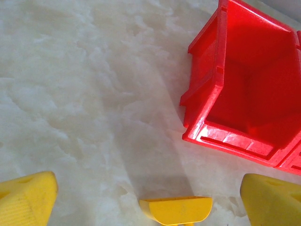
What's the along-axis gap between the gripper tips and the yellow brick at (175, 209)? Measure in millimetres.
39
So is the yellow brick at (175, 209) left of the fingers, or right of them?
right
